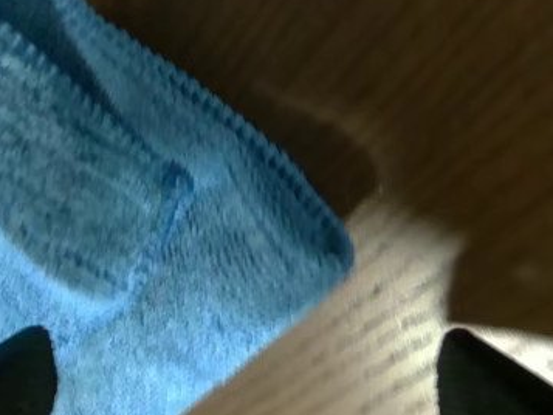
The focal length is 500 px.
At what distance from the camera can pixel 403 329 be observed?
11.1cm

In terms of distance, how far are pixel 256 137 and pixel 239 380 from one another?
0.067m

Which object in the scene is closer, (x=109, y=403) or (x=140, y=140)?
(x=140, y=140)

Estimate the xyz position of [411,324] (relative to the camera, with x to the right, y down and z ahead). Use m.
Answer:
(0.028, 0.025, 0.110)

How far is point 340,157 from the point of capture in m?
0.103

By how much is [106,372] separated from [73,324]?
0.047ft

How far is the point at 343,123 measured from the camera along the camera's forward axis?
3.94 inches

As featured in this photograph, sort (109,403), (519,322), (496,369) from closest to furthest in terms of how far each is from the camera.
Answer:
(496,369), (519,322), (109,403)

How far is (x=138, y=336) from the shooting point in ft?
0.377

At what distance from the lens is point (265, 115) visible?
10.5cm

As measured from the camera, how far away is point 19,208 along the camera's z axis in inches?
3.87

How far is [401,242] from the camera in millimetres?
104

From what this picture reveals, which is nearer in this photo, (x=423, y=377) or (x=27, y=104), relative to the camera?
(x=27, y=104)

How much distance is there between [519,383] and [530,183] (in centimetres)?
3.6

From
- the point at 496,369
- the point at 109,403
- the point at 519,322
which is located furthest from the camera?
the point at 109,403

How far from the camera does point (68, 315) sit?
0.400 feet

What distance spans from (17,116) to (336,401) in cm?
9.6

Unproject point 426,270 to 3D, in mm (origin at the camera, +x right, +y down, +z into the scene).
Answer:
(30, 13, 105)

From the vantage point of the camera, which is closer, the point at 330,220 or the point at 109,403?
the point at 330,220

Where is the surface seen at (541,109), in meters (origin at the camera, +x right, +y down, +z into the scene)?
(0.045, -0.017, 0.088)

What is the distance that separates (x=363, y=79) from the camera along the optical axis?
96mm

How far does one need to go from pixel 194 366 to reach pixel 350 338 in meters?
0.036
